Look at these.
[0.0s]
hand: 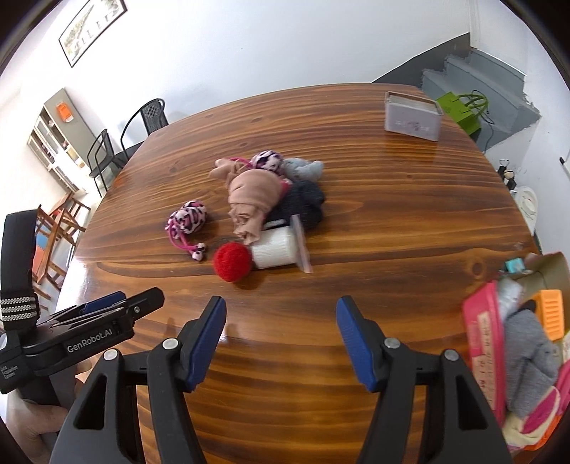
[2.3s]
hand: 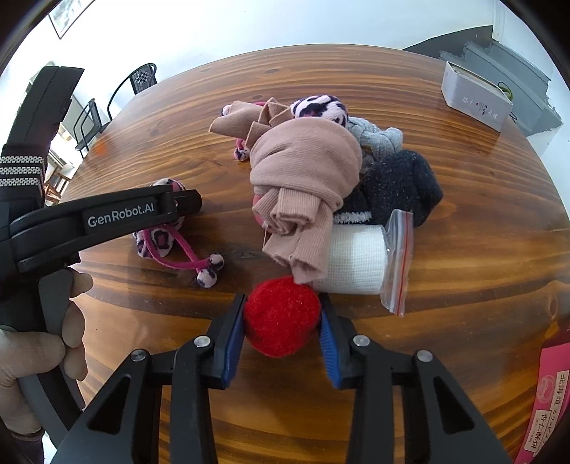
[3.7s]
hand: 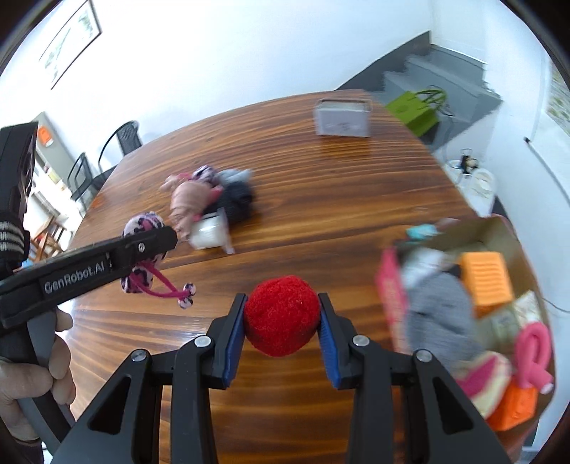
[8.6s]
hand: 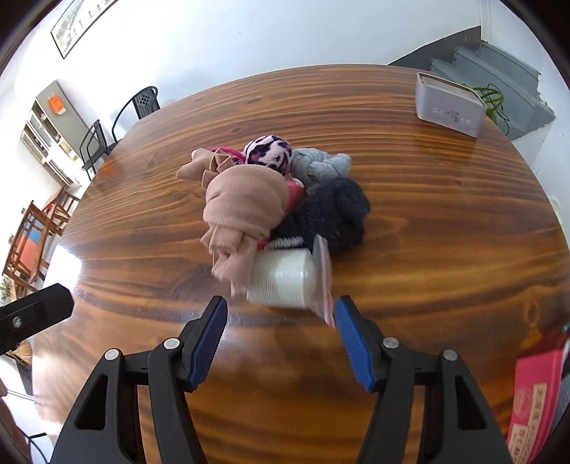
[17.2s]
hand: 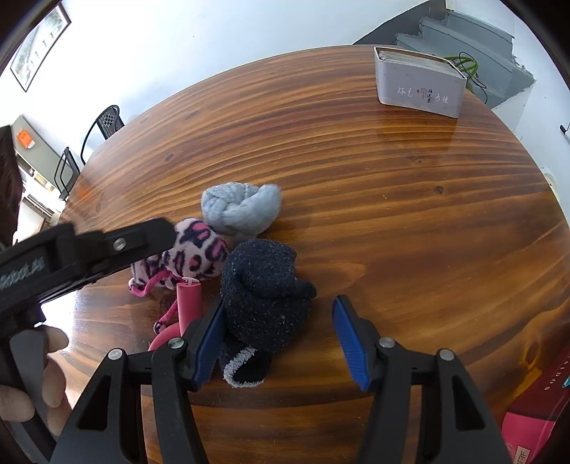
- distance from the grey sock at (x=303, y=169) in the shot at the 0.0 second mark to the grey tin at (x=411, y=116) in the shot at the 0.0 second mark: 24.0 cm
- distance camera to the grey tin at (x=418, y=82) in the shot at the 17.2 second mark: 15.2 cm
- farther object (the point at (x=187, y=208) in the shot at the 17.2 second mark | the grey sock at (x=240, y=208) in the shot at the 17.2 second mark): the point at (x=187, y=208) in the shot at the 17.2 second mark
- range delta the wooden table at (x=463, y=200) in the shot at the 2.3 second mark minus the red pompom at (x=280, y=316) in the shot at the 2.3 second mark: 4.0 cm
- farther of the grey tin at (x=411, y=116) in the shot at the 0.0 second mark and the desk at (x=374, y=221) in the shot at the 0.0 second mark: the grey tin
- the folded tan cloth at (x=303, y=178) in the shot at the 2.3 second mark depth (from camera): 8.6 cm
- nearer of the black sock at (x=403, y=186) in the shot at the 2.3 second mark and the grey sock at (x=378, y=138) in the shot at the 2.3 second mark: the black sock
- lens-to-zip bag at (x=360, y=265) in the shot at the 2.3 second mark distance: 9.7 cm
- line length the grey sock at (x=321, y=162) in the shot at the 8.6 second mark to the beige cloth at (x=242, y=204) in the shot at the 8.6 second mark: 9.0 cm
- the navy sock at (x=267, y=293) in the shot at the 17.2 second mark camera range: 10.1 cm
